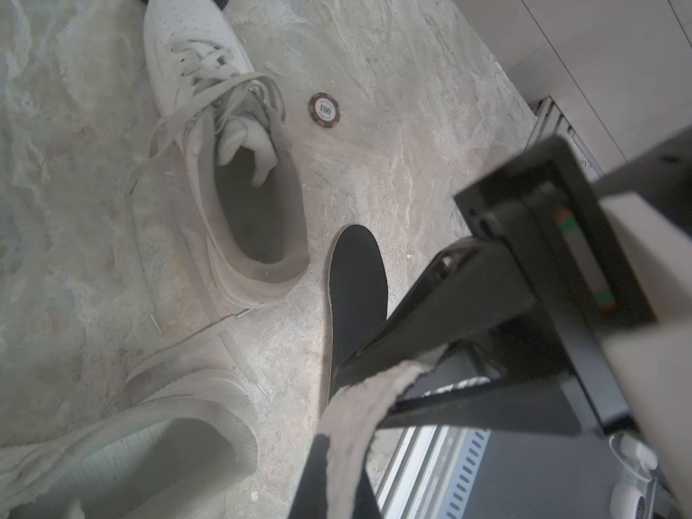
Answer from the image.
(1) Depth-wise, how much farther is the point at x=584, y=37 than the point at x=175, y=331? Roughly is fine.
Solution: ~24 centimetres.
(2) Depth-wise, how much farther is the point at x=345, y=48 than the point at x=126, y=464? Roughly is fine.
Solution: ~17 centimetres.
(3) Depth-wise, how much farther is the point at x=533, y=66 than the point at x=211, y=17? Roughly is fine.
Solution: ~29 centimetres.
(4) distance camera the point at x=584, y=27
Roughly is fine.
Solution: ~49 centimetres.
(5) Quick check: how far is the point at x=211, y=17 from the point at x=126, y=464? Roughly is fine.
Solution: ~35 centimetres.
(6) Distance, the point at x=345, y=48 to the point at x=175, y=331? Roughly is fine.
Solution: ~37 centimetres.
